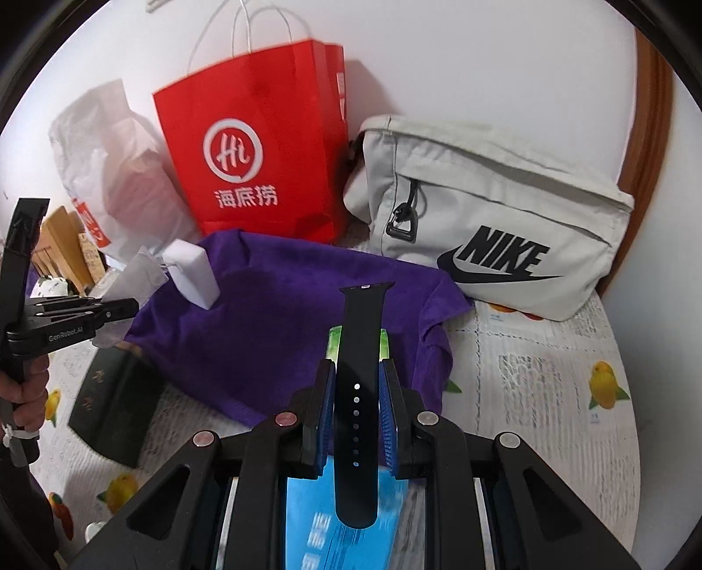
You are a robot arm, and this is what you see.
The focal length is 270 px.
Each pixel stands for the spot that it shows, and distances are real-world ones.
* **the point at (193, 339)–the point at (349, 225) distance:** 264 mm
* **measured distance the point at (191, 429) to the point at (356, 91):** 452 mm
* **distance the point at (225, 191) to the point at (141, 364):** 236 mm
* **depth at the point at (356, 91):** 294 mm
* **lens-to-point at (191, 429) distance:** 203 mm
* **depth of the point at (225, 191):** 306 mm
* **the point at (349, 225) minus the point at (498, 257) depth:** 146 mm
